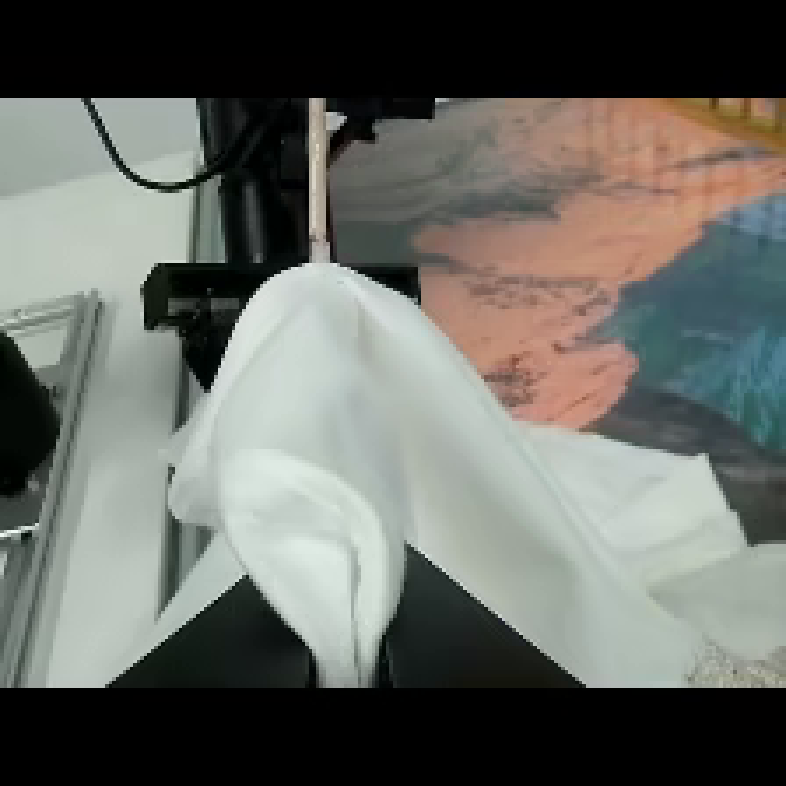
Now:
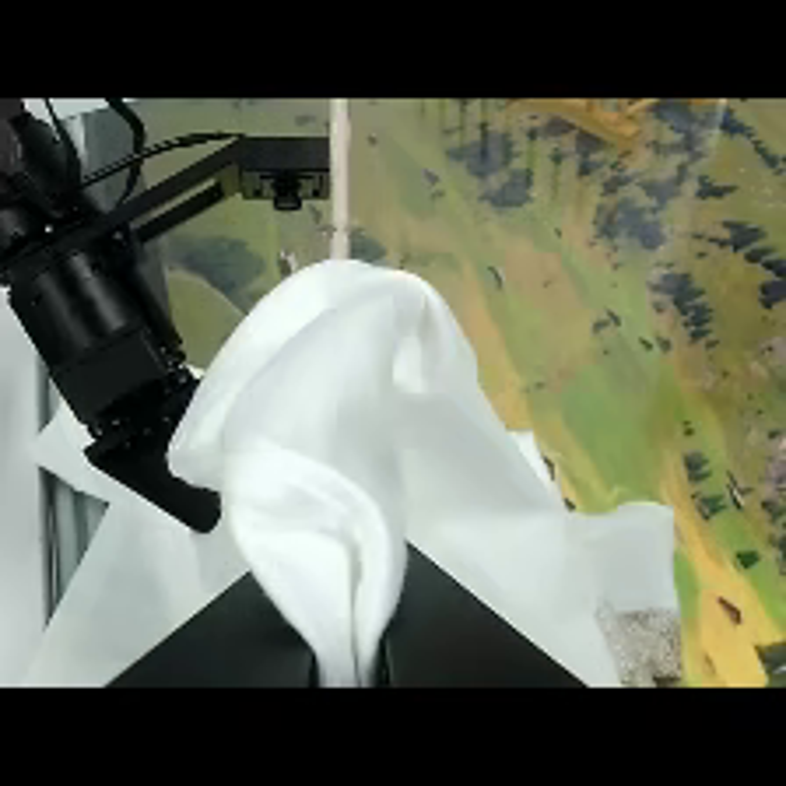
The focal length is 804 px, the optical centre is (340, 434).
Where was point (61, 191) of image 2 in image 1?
moved
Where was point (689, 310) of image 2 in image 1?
out of view
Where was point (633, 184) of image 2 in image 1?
out of view
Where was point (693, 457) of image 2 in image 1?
out of view
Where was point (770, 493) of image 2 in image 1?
out of view
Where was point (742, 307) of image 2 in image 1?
out of view
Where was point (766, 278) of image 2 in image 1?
out of view
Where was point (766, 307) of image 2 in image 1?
out of view
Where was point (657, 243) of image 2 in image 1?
out of view
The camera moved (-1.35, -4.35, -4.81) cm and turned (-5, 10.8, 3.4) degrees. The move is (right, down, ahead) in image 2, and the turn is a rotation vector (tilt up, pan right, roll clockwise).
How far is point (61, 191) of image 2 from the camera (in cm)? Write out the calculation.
Same point in image 1: it moved, so can't triangulate
Depth ≈ 39.2 cm
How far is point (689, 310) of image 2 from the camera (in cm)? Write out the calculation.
Same point in image 1: out of view, so can't triangulate
Depth ≈ 59.4 cm
